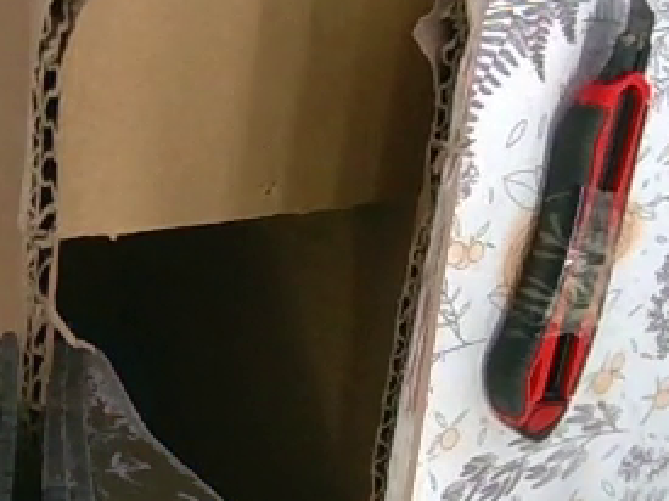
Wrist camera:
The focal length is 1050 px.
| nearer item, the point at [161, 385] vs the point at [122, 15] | The point at [122, 15]. |
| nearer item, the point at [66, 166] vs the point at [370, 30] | The point at [66, 166]. |
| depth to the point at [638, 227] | 48 centimeters. |
